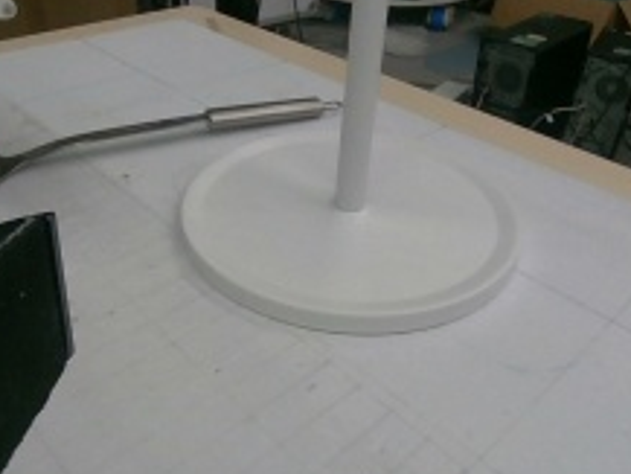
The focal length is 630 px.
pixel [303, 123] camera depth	0.52 m
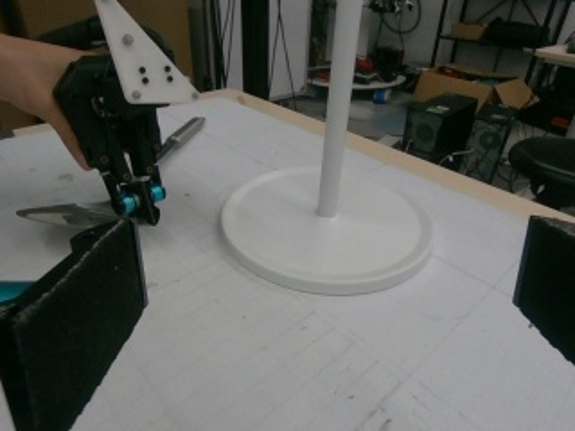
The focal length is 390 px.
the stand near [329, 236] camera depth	0.36 m
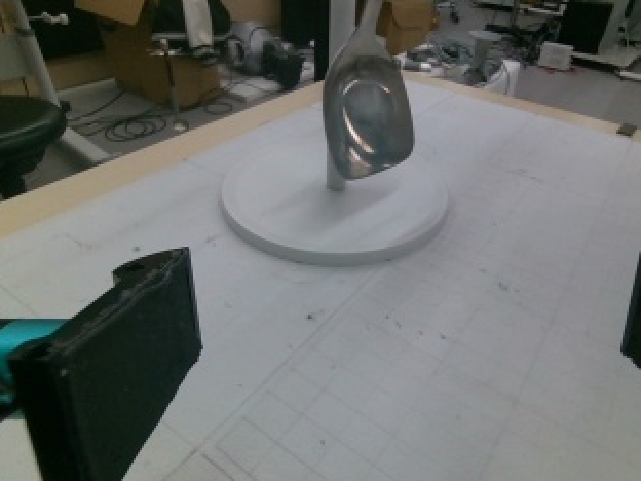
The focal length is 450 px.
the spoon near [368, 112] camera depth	0.34 m
